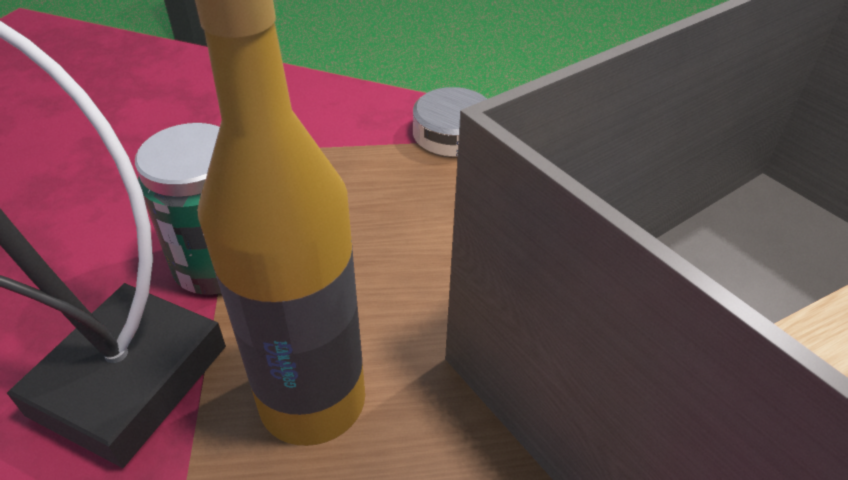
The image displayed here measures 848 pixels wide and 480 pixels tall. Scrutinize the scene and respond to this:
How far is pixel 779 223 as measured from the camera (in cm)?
60.1

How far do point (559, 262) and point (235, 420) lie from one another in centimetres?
26.3

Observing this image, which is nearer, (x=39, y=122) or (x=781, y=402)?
(x=781, y=402)

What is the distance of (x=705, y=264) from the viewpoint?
1.846 ft

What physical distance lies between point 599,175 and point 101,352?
1.178ft

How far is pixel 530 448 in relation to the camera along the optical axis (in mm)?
435

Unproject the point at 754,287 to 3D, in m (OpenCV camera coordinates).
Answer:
(0.275, 0.039, 0.545)

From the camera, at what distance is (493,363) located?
42.8 cm

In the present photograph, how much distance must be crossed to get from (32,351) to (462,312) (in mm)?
328

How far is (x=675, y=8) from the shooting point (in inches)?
105.67

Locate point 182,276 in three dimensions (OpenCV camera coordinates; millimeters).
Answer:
(-191, 29, 518)

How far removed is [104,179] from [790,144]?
658mm

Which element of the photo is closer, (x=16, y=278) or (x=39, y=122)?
(x=16, y=278)

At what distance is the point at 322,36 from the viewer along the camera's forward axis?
2.475m

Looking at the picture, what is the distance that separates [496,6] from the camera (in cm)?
267.5

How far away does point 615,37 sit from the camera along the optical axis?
250.0cm

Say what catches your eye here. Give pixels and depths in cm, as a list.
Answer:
- can [441, 119]: 65.7 cm

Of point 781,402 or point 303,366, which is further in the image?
point 303,366
